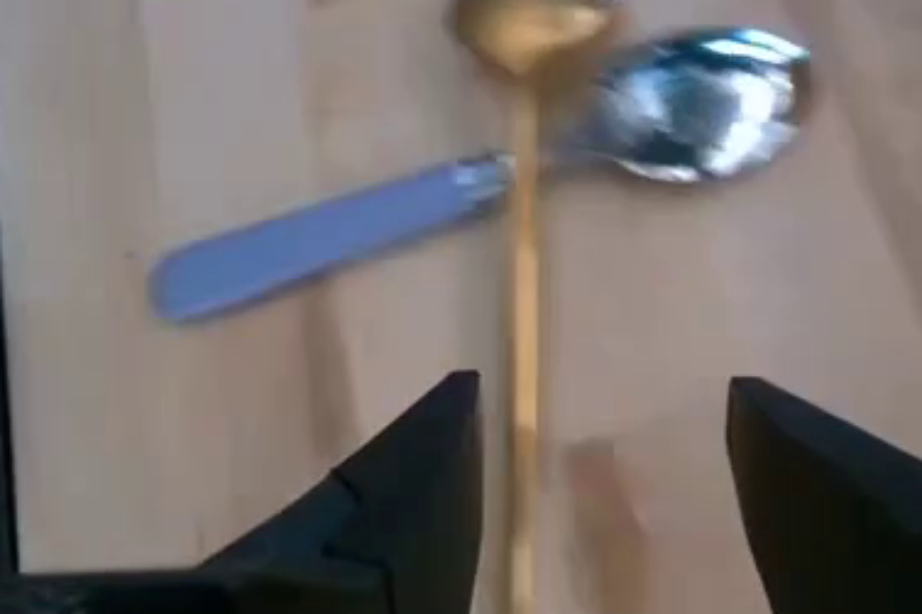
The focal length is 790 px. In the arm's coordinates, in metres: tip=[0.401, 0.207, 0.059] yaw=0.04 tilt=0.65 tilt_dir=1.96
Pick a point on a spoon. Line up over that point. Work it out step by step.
Spoon: pixel (695, 99)
Where the gripper would land: (676, 427)
Offset right in the image ≈ 0.008 m
Offset up in the image ≈ 0.072 m
Image right, in the arm's axes = (cos(yaw), sin(yaw)) = (cos(0.04), sin(0.04)) = (0.999, 0.040)
Image up, in the arm's axes = (-sin(yaw), cos(yaw)) = (-0.040, 0.999)
Move = offset right * image right + offset up * image up = 0.008 * (0.999, 0.040) + 0.072 * (-0.040, 0.999) = (0.005, 0.072) m
New position = tip + move = (0.401, 0.207) + (0.005, 0.072) = (0.406, 0.279) m
Distance to move = sqrt(0.005^2 + 0.072^2) = 0.072 m
Lined up before moving (within 0.02 m)? 0.072 >= 0.02, so no
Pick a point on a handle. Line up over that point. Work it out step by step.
Handle: pixel (233, 267)
Where the gripper would land: (676, 427)
Offset right in the image ≈ -0.107 m
Offset up in the image ≈ 0.039 m
Image right, in the arm's axes = (cos(yaw), sin(yaw)) = (cos(0.04), sin(0.04)) = (0.999, 0.040)
Image up, in the arm's axes = (-sin(yaw), cos(yaw)) = (-0.040, 0.999)
Move = offset right * image right + offset up * image up = -0.107 * (0.999, 0.040) + 0.039 * (-0.040, 0.999) = (-0.108, 0.035) m
New position = tip + move = (0.401, 0.207) + (-0.108, 0.035) = (0.293, 0.242) m
Distance to move = sqrt((-0.108)^2 + 0.035^2) = 0.114 m
Lined up before moving (within 0.02 m)? 0.114 >= 0.02, so no
